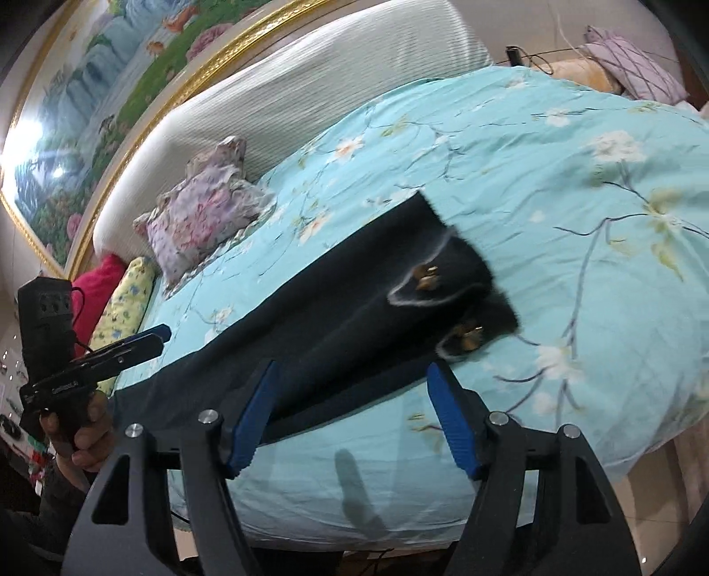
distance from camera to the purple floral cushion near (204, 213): 57.1 centimeters
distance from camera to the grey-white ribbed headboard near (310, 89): 53.2 centimeters
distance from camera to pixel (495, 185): 19.9 centimeters
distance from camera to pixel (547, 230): 14.7 centimeters
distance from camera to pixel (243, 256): 50.9 centimeters
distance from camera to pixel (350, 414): 15.4 centimeters
